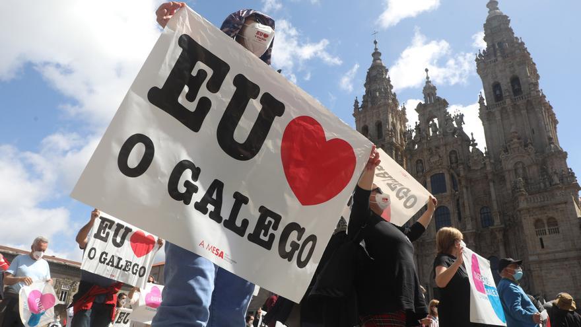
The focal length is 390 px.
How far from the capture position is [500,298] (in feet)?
16.9

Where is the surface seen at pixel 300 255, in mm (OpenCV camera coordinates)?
(60, 579, 2451)

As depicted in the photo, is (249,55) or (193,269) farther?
(249,55)

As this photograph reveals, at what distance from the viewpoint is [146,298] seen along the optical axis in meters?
7.91

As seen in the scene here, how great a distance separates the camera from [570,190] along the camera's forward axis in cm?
2552

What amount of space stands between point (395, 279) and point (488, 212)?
3147cm

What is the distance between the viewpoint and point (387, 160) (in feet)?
15.5

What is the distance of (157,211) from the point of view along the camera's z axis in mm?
2016

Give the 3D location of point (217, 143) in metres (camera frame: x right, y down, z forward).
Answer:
(-0.43, -0.12, 2.30)

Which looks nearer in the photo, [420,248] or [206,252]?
[206,252]

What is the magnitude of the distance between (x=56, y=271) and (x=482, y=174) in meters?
40.6

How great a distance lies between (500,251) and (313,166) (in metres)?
29.8

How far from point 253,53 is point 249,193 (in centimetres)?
115

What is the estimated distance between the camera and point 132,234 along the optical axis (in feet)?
20.8

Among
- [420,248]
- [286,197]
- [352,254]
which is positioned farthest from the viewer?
[420,248]

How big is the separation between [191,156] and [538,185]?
1204 inches

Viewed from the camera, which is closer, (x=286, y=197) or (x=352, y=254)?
(x=286, y=197)

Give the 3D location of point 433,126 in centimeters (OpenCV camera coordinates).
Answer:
(1330, -344, 3641)

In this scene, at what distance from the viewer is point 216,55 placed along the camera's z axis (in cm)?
241

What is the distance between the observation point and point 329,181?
2740 millimetres

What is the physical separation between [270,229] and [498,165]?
1300 inches

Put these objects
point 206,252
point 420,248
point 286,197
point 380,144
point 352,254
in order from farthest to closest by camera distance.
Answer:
1. point 380,144
2. point 420,248
3. point 352,254
4. point 286,197
5. point 206,252

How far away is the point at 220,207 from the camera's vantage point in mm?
2225
